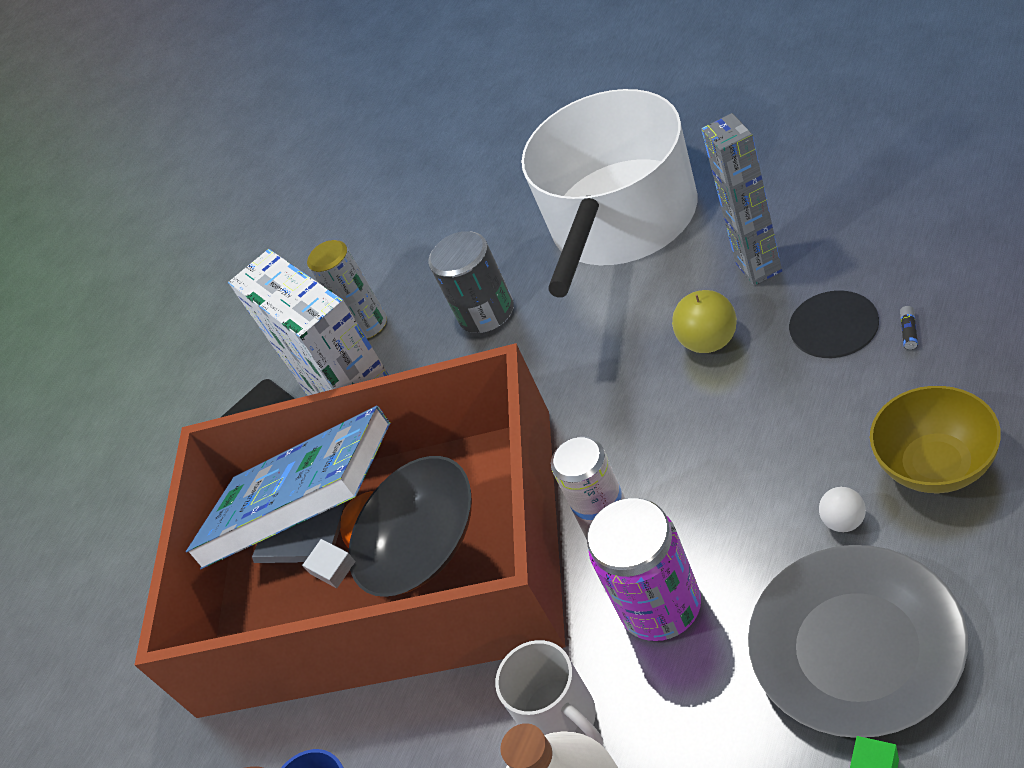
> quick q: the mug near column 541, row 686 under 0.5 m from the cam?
No
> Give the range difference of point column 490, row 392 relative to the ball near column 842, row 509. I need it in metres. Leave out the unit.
0.20
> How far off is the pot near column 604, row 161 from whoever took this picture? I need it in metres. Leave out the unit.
1.59
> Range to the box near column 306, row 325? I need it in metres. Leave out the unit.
1.26
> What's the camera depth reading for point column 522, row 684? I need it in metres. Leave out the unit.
1.11
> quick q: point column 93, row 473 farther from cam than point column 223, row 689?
Yes
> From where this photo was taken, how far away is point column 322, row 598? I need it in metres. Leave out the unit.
1.28
